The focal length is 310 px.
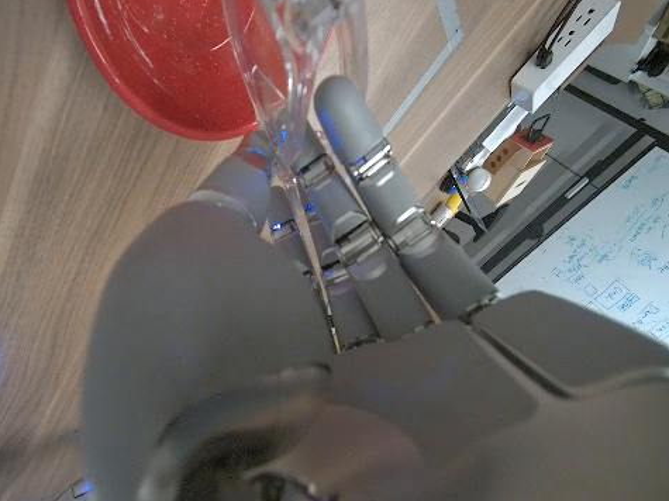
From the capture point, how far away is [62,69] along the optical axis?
0.601 feet

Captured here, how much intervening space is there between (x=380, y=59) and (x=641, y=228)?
1968 mm

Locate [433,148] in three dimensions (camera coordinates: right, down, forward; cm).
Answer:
(16.4, -16.0, 57.7)

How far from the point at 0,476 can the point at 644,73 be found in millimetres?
2724

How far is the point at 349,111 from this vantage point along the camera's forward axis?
0.353ft

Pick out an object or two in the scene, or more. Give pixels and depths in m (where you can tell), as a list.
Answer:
- red bowl (155, 66): 0.196 m
- transparent glasses (303, 37)

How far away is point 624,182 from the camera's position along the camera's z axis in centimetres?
179.0

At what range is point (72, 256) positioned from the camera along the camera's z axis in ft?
0.87

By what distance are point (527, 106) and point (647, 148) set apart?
1.67 metres

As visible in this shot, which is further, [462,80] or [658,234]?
[658,234]

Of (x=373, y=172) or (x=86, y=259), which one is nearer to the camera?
(x=373, y=172)

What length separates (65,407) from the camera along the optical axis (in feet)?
1.31

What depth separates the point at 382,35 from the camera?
34.3cm

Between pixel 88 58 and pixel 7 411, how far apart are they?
42.4 cm

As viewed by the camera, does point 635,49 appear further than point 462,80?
Yes

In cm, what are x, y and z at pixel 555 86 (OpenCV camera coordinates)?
(36.3, -25.1, 59.6)

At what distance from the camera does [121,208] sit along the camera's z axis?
0.884ft

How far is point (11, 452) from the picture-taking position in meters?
0.39
